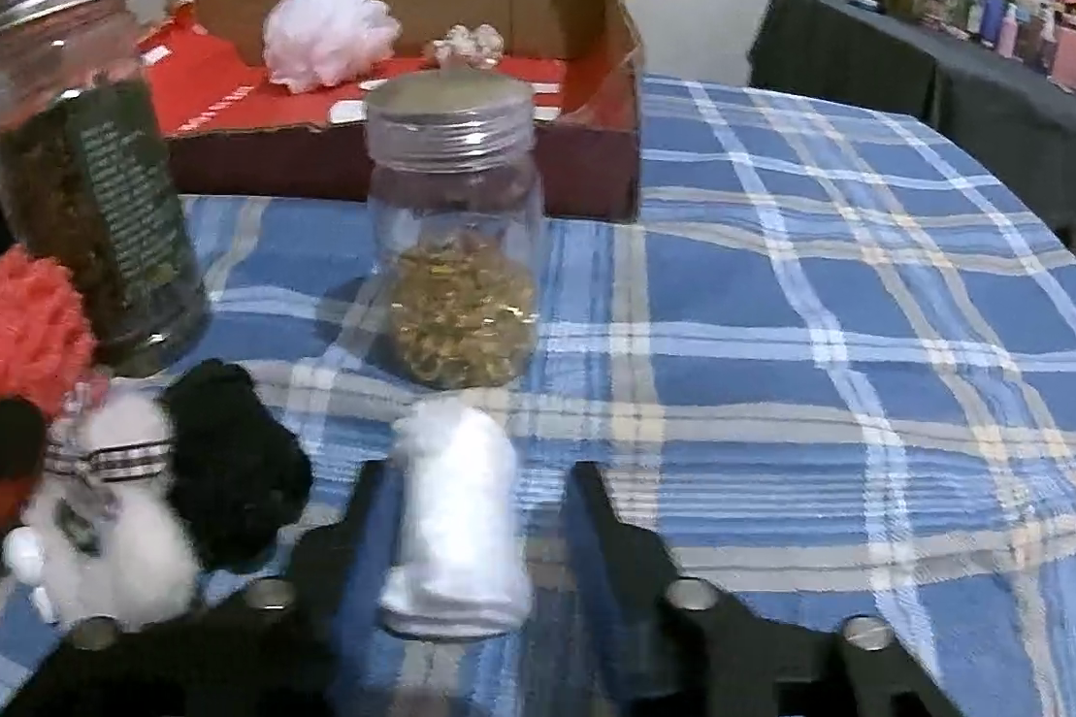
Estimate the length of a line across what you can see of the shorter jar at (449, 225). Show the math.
Actual size ≈ 4.1 cm
Edges: (375, 229), (542, 220)
Size in pixels = sqrt((542 - 375)^2 + (229 - 220)^2) = 167 px
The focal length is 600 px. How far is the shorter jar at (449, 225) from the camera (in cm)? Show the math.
Depth = focal length * actual size / size in pixels = 600 * 4.1 / 167 = 14.7 cm
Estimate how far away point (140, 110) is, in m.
0.143
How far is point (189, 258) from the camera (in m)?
0.179
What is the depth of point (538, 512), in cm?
13.1
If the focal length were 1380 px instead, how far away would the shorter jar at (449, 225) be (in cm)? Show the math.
Depth = focal length * actual size / size in pixels = 1380 * 4.1 / 167 = 33.9 cm
